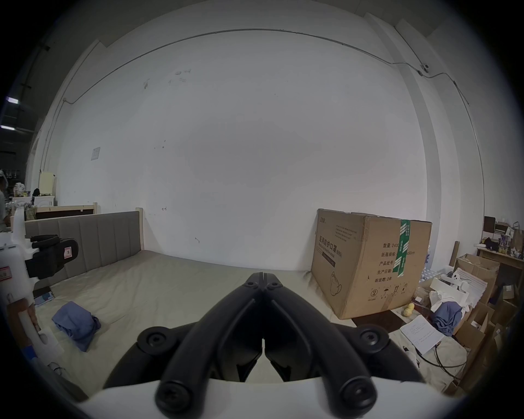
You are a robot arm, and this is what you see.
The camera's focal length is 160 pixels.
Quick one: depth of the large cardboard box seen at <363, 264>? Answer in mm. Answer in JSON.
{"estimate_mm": 531}
